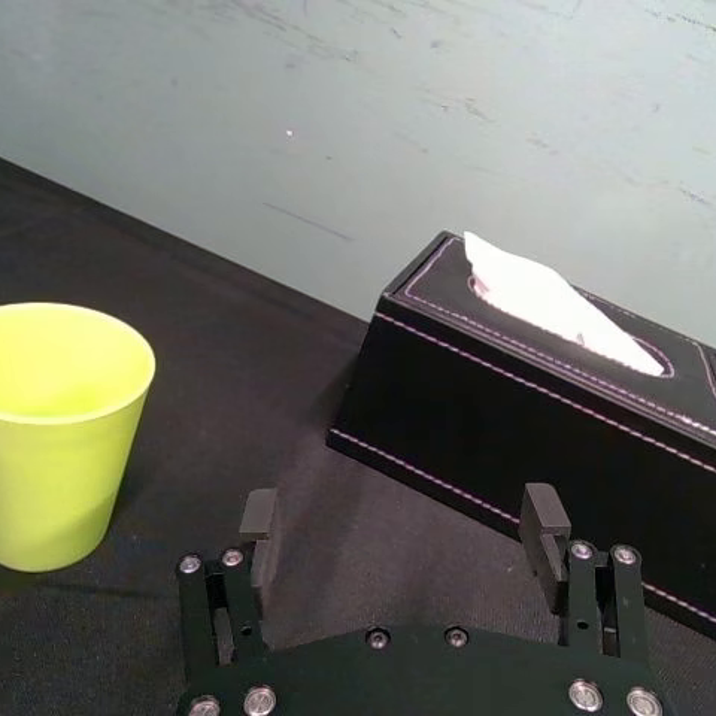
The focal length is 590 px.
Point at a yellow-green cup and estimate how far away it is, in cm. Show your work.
Position in the image: (41, 384)
Opposite edges: (22, 303), (96, 544)
Apparent size = √((96 - 22)² + (544 - 303)²) = 252 px
Physical size ≈ 9.1 cm
Distance = focal length · physical size / apparent size = 590 · 9.1 / 252 = 21.3 cm
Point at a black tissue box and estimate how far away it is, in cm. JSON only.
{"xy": [701, 466], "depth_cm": 24.9}
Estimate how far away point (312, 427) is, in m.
0.33
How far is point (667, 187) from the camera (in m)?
0.56
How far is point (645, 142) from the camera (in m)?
0.55
